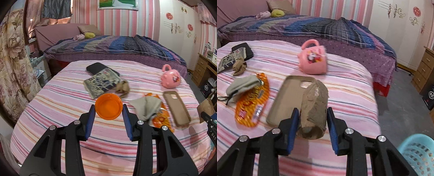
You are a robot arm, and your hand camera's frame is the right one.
camera depth of the purple-blue quilt @ [311, 26]:
83.1 centimeters
distance the black case @ [245, 50] to the brown cardboard tube @ [314, 105]:
34.9 centimeters
depth to the pink toy bag @ [313, 60]:
26.0 centimeters
the crumpled brown cloth @ [239, 67] distance from lens:
22.9 centimeters
distance between the grey pouch @ [242, 85] and the tan phone case @ [288, 96]:
10.0 centimeters
more remote of the grey pouch @ [242, 85] and the patterned packet @ [227, 61]:
the patterned packet
nearer item, pixel [384, 29] vs the brown cardboard tube @ [314, 105]:
the brown cardboard tube @ [314, 105]
the orange snack wrapper @ [252, 104] distance to camera:
17.4 centimeters
